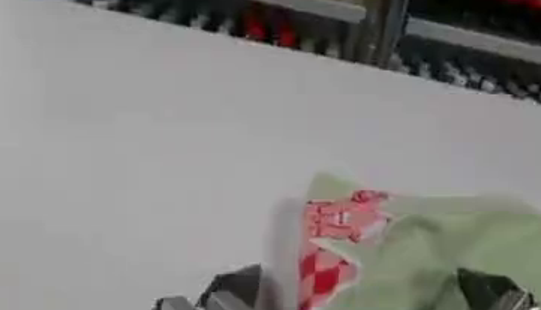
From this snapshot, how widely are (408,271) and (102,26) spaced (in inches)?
14.85

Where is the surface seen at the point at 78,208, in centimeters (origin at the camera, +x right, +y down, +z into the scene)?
(-9.3, 2.7, 25.6)

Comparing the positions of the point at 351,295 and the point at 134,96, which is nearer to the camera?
the point at 351,295

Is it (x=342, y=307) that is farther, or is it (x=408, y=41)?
(x=408, y=41)

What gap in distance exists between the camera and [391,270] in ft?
0.82

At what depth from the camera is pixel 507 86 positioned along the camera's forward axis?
1.43 meters

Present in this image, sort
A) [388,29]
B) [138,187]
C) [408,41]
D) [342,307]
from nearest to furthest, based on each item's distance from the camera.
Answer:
[342,307], [138,187], [388,29], [408,41]

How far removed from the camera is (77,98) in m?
0.36

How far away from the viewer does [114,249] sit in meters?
0.23

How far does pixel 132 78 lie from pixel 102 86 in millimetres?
27

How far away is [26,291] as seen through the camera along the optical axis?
0.679 ft

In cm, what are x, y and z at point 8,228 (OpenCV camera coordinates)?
(-11.6, 3.3, 23.7)

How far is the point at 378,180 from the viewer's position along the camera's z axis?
1.084 feet

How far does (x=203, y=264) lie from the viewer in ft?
0.77

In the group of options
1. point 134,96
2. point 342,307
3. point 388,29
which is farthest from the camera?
point 388,29

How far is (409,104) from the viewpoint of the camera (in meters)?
0.46

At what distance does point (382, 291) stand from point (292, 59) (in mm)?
321

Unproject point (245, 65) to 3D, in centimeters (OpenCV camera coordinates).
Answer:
(-2.2, -8.5, 47.4)

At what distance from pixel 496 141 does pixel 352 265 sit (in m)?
0.25

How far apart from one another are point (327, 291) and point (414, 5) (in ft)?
3.79

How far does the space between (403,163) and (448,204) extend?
5.3 cm

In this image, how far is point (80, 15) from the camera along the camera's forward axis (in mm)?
502

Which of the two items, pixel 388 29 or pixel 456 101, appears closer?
pixel 456 101
